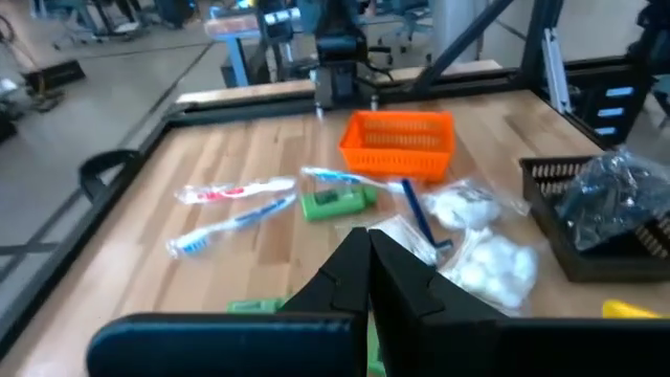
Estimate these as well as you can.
| the surface at (88, 134) distance from lens | 280.5 cm |
| sensor-to-surface at (248, 250) distance | 41.5 cm |
| the surface at (358, 82) to the surface at (554, 198) depth separation | 26.6 cm |
| distance camera to the surface at (609, 211) | 33.9 cm |
